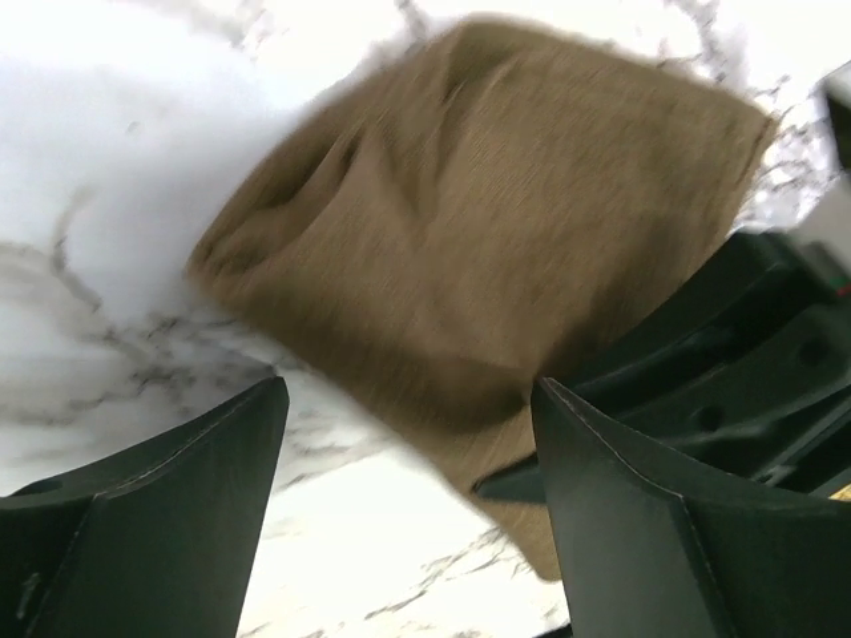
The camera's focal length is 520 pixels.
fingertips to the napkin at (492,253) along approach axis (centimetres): 4.5
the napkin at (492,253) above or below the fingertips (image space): above
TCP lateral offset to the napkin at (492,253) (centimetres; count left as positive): -2.7
